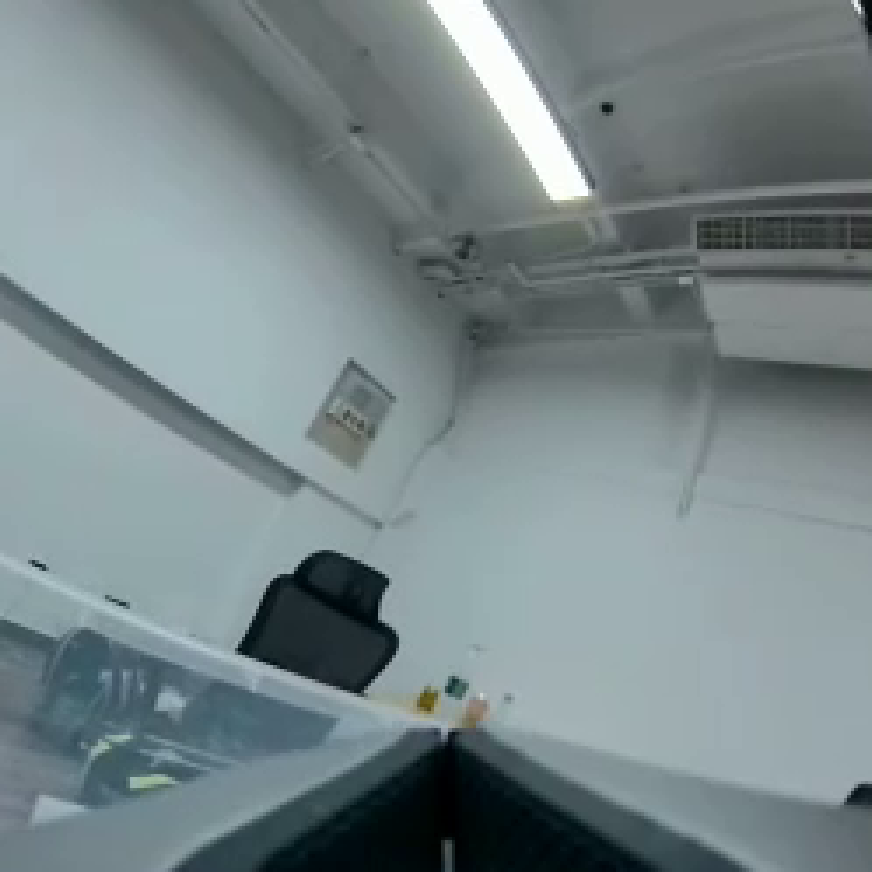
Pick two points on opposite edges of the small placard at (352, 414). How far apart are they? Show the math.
Real size ≈ 57.0 cm
Edges: (330, 455), (374, 375)
Size in the image = √((374 − 330)² + (455 − 375)²) = 91 px
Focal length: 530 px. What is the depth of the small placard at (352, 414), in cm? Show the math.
Distance from the camera = focal length × real size / size in the image = 530 × 57.0 / 91 = 332.0 cm
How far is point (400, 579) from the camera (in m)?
3.246
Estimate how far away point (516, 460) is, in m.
3.201
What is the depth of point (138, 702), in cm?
26.0
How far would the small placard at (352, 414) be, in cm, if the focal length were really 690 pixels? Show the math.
Distance from the camera = focal length × real size / size in the image = 690 × 57.0 / 91 = 432.2 cm
